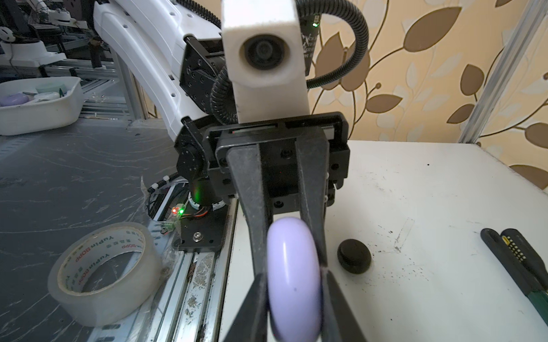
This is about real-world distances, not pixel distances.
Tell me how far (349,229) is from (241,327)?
34.7 centimetres

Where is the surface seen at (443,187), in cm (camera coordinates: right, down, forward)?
(38.0, 3.4, 47.7)

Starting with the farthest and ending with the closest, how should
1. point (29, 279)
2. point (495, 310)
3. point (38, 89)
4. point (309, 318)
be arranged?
point (38, 89) > point (29, 279) > point (495, 310) > point (309, 318)

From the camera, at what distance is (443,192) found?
463 mm

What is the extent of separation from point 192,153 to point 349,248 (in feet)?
0.843

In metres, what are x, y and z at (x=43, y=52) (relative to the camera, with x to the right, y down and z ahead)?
(-0.933, -0.452, 0.964)

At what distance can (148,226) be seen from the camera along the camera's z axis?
0.374 metres

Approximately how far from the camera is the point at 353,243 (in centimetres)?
33.7

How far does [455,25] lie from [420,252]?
1.823 ft

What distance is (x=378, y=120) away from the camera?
0.672 m

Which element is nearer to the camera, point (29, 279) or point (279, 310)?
point (279, 310)

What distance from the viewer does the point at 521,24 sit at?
1.704 feet

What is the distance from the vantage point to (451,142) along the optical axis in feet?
2.359

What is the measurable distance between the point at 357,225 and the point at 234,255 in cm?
21.1

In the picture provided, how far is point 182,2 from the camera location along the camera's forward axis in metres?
0.259

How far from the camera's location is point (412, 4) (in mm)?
501

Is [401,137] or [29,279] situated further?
[401,137]

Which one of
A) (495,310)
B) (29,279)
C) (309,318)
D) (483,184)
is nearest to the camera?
(309,318)

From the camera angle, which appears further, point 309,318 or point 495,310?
point 495,310

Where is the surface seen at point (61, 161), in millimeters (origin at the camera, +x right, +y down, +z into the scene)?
(-434, -20, 498)

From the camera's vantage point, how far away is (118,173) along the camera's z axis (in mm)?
472

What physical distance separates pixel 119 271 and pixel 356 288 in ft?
1.027

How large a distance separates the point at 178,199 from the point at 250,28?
36.7cm
